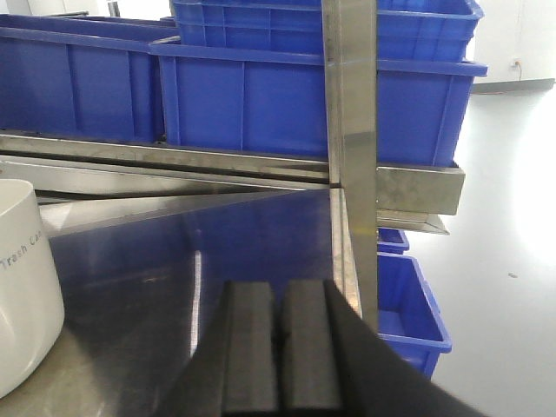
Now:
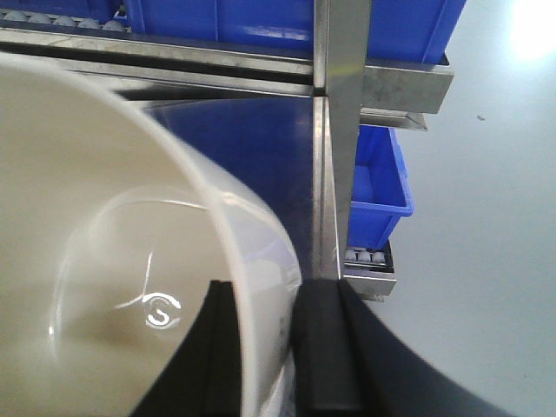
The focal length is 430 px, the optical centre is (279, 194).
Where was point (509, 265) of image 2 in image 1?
out of view
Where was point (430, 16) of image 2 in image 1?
[433, 124]
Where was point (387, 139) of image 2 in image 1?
[414, 277]
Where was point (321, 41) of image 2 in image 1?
[335, 137]
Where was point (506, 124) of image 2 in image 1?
[540, 280]
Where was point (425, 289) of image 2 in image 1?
out of view
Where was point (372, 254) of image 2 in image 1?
hidden
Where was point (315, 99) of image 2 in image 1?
[332, 190]
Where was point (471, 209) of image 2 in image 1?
[521, 368]
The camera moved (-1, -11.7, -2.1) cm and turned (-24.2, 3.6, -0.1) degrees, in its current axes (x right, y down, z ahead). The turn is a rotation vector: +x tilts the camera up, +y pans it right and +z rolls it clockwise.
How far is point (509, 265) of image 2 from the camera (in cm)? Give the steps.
In image 1: out of view, so can't triangulate
Depth by eye ~ 127.8 cm
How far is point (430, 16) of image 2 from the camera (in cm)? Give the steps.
In image 1: (433, 124)
Lens distortion: small
With the camera's turn undone = (433, 124) rotated by (24.2, -3.6, 0.1) degrees = (428, -85)
Shift in y = -85 - 16 = -101 px
Pixels from centre = -85 - 194 = -279 px
Depth = (focal length * move down - pixels from centre * move ahead) / shift = (430 * (-11.7) - (-279) * (-2.1)) / (-101) = (-5031 - 585.9) / (-101) = -5616.9 / (-101) = 55.6 cm
